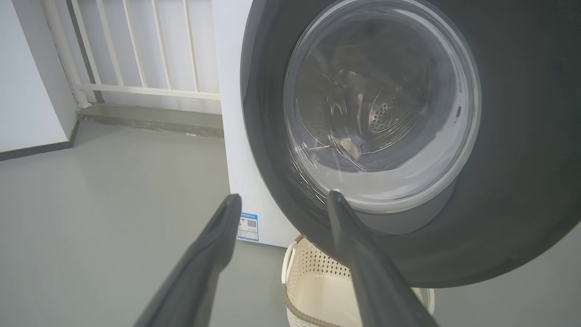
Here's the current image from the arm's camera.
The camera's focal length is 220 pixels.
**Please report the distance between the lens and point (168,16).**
about 107.7 cm

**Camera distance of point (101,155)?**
about 112.0 cm

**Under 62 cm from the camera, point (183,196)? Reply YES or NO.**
NO

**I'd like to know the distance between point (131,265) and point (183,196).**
about 32.2 cm

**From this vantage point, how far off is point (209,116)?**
about 135.1 cm

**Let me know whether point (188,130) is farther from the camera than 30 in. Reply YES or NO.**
YES

